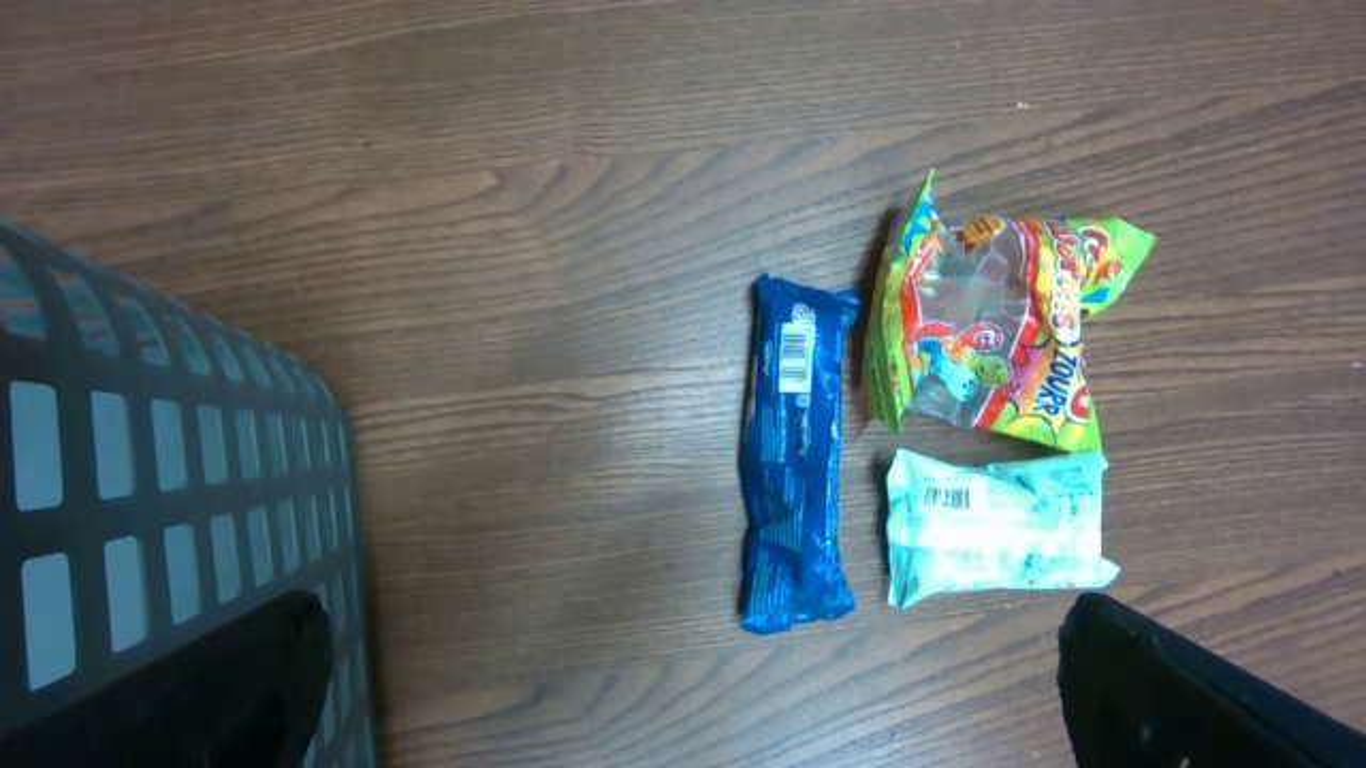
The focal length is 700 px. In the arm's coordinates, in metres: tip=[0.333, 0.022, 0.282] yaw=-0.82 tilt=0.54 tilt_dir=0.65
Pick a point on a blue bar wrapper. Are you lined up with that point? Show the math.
Blue bar wrapper: pixel (799, 594)
Where the gripper would land: (650, 490)
Error right in the picture ~ 0.077 m
Error up in the picture ~ -0.050 m
Picture right, in the arm's axes = (cos(yaw), sin(yaw)) = (cos(-0.82), sin(-0.82)) = (0.682, -0.731)
Picture up, in the arm's axes = (-sin(yaw), cos(yaw)) = (0.731, 0.682)
Move = error right * picture right + error up * picture up = 0.077 * (0.682, -0.731) + (-0.050) * (0.731, 0.682) = (0.016, -0.090) m
Target = tip + move = (0.333, 0.022) + (0.016, -0.090) = (0.349, -0.068) m
Distance to move = sqrt(0.016**2 + (-0.090)**2) = 0.091 m
Lined up (within 0.02 m)? 0.091 >= 0.02, so no
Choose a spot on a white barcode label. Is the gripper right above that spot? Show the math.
White barcode label: pixel (795, 331)
Where the gripper would land: (650, 490)
Error right in the picture ~ 0.073 m
Error up in the picture ~ 0.085 m
Picture right, in the arm's axes = (cos(yaw), sin(yaw)) = (cos(-0.82), sin(-0.82)) = (0.682, -0.731)
Picture up, in the arm's axes = (-sin(yaw), cos(yaw)) = (0.731, 0.682)
Move = error right * picture right + error up * picture up = 0.073 * (0.682, -0.731) + 0.085 * (0.731, 0.682) = (0.112, 0.005) m
Target = tip + move = (0.333, 0.022) + (0.112, 0.005) = (0.445, 0.027) m
Distance to move = sqrt(0.112**2 + 0.005**2) = 0.112 m
Lined up (within 0.02 m)? 0.112 >= 0.02, so no
